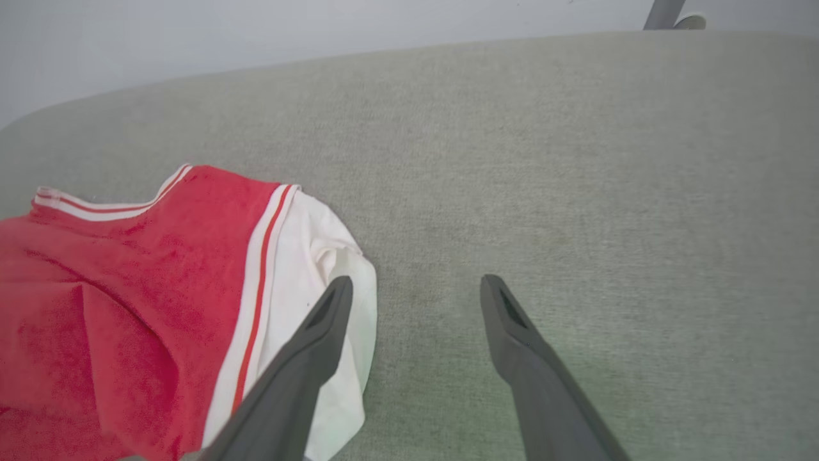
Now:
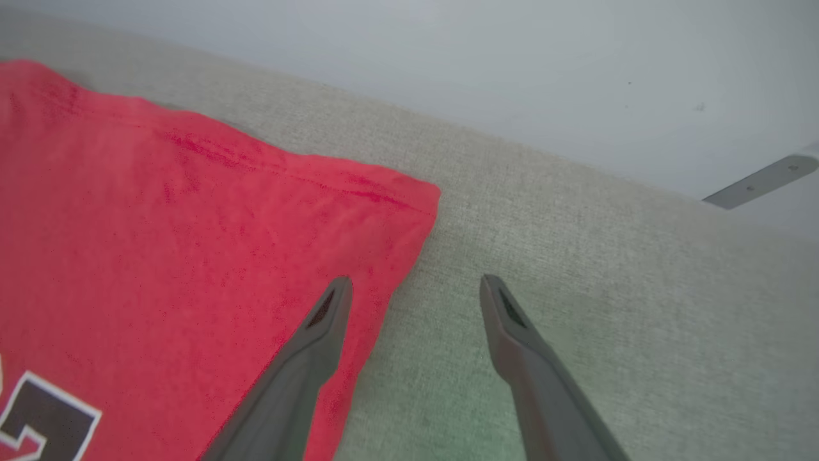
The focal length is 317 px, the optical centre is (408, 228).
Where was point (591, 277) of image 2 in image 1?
[525, 57]
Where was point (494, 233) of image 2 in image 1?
[456, 55]
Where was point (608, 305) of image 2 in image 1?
[540, 64]
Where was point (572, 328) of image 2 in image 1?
[516, 78]
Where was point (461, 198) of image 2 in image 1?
[433, 48]
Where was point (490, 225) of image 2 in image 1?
[453, 53]
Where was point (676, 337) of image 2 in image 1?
[593, 67]
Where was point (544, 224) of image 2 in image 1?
[490, 44]
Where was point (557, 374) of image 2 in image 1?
on the gripper
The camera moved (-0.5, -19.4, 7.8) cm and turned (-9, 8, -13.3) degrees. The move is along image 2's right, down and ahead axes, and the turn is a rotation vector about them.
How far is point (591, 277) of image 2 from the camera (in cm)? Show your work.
Match in image 1: (525, 57)
Lens distortion: small
Without the rotation = (525, 57) rotated by (9, -8, 13.3) degrees = (529, 27)
Disparity in y = 27 − 277 = -250 px
Pixels from centre = 27 − 228 = -201 px
Depth = (focal length × move down − pixels from centre × move ahead) / disparity = (317 × (-19.4) − (-201) × 7.8) / (-250) = (-6149.8 − (-1567.8)) / (-250) = -4582 / (-250) = 18.3 cm
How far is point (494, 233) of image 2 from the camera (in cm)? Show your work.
Match in image 1: (456, 55)
Lens distortion: small
Without the rotation = (456, 55) rotated by (9, -8, 13.3) degrees = (462, 1)
Disparity in y = 1 − 233 = -232 px
Pixels from centre = 1 − 228 = -227 px
Depth = (focal length × move down − pixels from centre × move ahead) / disparity = (317 × (-19.4) − (-227) × 7.8) / (-232) = (-6149.8 − (-1770.6)) / (-232) = -4379.2 / (-232) = 18.9 cm
